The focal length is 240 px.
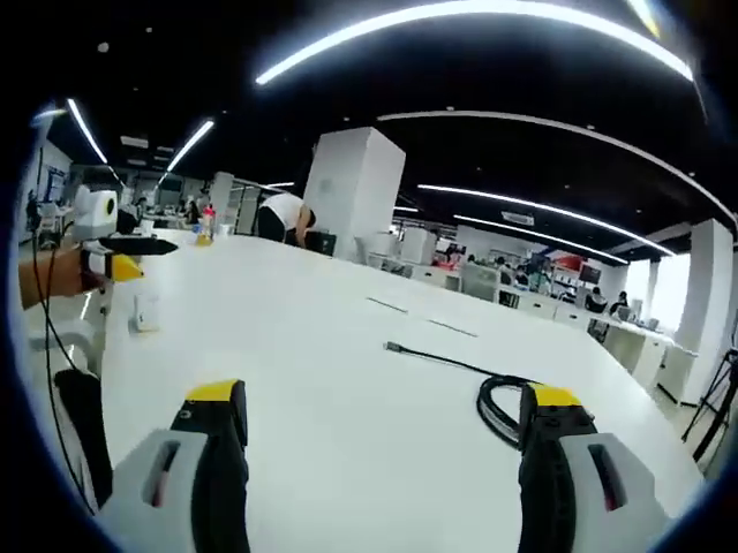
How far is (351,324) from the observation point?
16.53 inches

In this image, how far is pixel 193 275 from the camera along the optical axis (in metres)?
0.44

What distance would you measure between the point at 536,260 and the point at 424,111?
435.3cm

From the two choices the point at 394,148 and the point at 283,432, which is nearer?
the point at 283,432

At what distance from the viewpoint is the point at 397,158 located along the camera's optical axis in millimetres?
3727

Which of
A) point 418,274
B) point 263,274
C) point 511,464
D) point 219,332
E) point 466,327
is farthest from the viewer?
point 418,274

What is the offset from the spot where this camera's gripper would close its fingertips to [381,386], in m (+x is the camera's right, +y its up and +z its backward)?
(-0.013, -0.059, -0.119)

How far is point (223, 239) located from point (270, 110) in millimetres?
3023

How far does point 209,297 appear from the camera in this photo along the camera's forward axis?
14.02 inches

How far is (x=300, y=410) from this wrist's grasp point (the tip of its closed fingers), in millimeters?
109

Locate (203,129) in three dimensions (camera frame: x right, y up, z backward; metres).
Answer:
(-3.644, 3.094, -3.188)

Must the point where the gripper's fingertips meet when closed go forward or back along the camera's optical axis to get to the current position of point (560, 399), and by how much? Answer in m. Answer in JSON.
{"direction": "back", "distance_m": 0.054}

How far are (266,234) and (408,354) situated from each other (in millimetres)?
2490

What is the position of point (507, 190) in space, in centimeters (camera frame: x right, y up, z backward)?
(255.5, 185.0, -424.2)

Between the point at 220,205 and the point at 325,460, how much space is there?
24.662ft

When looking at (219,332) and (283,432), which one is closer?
(283,432)

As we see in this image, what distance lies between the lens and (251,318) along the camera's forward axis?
0.33 meters

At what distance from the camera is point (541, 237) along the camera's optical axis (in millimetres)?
4851

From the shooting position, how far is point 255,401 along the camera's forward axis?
0.17 meters

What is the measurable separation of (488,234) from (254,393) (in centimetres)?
588.5

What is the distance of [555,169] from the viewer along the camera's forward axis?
2.82m

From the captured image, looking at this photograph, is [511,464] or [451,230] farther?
[451,230]

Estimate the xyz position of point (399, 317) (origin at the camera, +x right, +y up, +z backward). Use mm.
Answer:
(37, -79, -527)

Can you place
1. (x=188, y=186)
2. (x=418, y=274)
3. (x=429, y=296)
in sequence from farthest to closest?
1. (x=188, y=186)
2. (x=418, y=274)
3. (x=429, y=296)

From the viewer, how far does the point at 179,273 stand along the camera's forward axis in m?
0.43

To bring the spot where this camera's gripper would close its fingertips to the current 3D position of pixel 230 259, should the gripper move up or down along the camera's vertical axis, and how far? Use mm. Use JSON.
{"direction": "up", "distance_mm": 131}

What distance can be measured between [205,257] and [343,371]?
2.327ft
